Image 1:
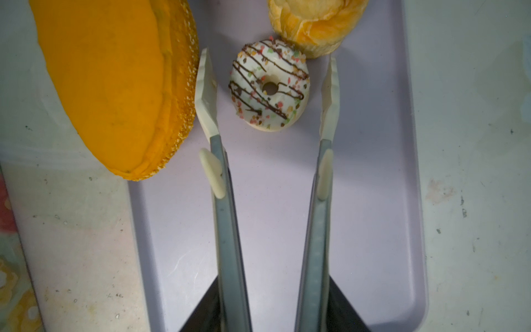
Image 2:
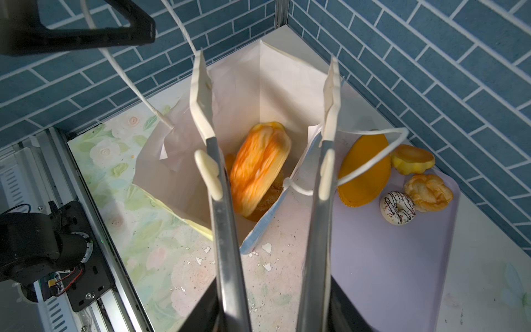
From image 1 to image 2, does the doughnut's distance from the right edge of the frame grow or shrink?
shrink
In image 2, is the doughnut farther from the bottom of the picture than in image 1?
no
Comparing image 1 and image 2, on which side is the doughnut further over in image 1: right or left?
left
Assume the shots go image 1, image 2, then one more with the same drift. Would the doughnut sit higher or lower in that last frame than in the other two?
lower
